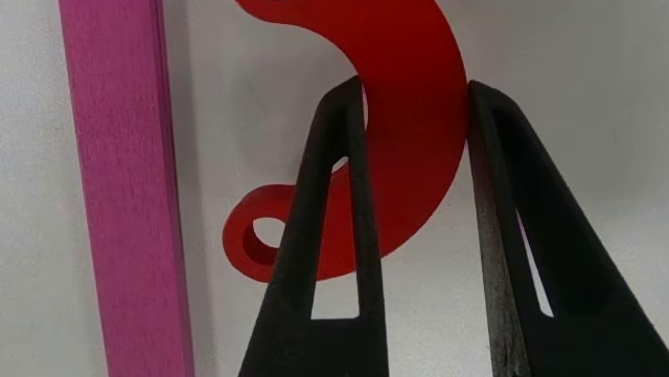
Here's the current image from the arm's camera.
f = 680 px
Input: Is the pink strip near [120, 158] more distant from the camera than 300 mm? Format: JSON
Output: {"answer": false}
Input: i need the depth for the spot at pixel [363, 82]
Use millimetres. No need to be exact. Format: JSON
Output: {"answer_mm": 123}
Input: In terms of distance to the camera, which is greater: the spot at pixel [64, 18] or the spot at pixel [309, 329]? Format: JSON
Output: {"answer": "spot at pixel [64, 18]"}
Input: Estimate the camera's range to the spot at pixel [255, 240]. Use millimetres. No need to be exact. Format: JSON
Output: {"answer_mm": 151}
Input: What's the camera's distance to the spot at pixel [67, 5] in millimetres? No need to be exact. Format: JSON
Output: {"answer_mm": 132}
